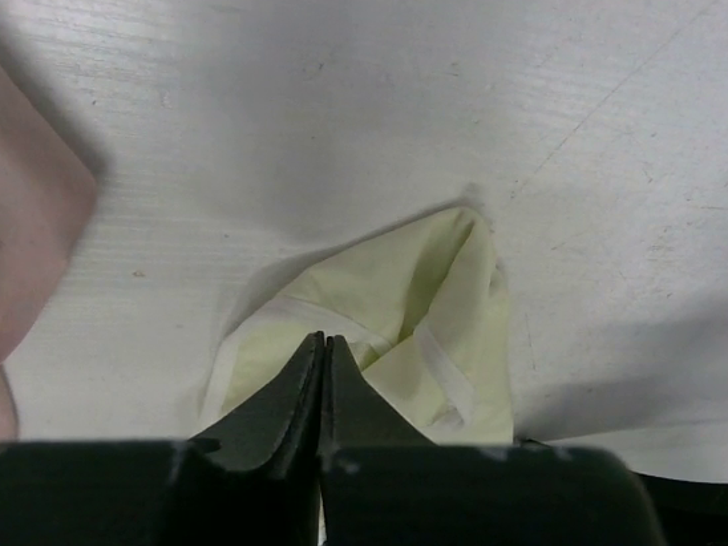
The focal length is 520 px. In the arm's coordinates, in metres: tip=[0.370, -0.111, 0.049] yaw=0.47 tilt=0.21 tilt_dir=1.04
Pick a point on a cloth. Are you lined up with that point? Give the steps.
Cloth: pixel (416, 298)
Where the gripper would land: (316, 271)
Gap right in the image ≈ 0.034 m
Gap up in the image ≈ -0.014 m
Image right, in the arm's axes = (cos(yaw), sin(yaw)) = (cos(0.47), sin(0.47)) = (0.892, 0.453)
Image up, in the arm's axes = (-sin(yaw), cos(yaw)) = (-0.453, 0.892)
Move = gap right · image right + gap up · image up = 0.034 · (0.892, 0.453) + (-0.014) · (-0.453, 0.892) = (0.037, 0.003) m
Target = tip + move = (0.370, -0.111) + (0.037, 0.003) = (0.407, -0.108) m
Distance to move = √(0.037² + 0.003²) = 0.037 m
Lined up (within 0.02 m)? 0.037 ≥ 0.02, so no
